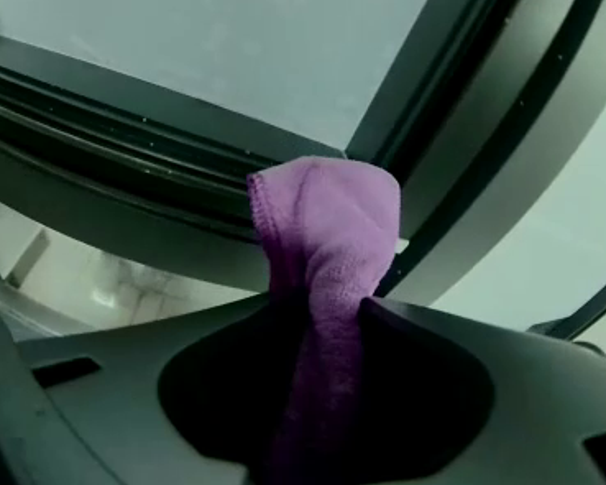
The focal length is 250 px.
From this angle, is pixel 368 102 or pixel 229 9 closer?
pixel 229 9

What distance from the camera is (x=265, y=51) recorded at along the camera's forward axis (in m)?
0.138

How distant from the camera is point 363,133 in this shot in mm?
169

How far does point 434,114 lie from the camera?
0.106 metres

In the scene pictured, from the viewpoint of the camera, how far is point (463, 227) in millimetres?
143

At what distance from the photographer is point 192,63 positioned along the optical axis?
14.4cm

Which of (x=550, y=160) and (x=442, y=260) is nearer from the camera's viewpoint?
(x=550, y=160)

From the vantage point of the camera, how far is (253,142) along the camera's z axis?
0.561ft

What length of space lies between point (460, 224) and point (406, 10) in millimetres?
152

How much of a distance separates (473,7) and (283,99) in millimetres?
141

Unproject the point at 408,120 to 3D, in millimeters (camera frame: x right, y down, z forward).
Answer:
(58, -66, 117)

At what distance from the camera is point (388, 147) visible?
0.132 metres

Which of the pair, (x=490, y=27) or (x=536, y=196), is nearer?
(x=490, y=27)

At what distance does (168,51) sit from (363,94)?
151 mm

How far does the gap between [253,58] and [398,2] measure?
0.359 ft

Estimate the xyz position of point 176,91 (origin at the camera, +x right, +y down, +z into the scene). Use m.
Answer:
(-0.103, -0.109, 0.161)

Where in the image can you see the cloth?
(330, 221)

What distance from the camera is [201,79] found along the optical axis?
154mm
